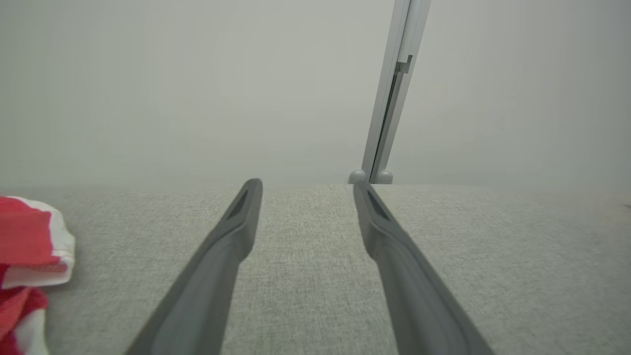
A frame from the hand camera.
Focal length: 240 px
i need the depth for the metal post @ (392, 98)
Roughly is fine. About 21in.
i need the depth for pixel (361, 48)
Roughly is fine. About 18in.
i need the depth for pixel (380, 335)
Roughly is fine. About 5in.
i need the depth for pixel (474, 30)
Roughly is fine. About 18in.
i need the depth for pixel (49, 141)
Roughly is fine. About 18in.
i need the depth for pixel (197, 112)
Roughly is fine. About 19in.
